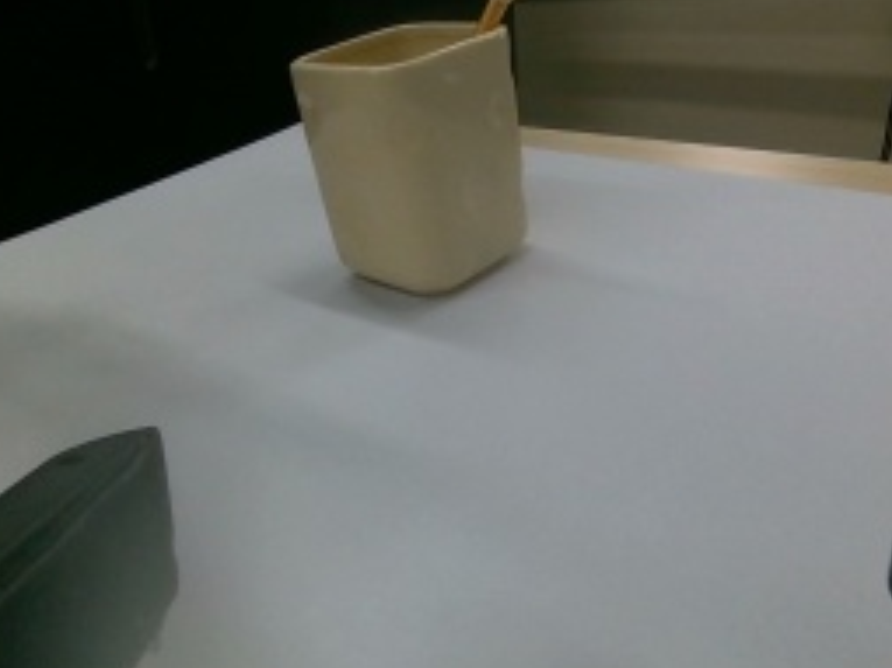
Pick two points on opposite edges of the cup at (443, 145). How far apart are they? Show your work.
Real size ~ 9.8 cm
Edges: (319, 177), (519, 127)
Size in the image = sqrt((519 - 319)**2 + (177 - 127)**2) = 206 px
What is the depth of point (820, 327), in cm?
30.3
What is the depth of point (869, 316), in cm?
30.3
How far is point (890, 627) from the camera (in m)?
0.19
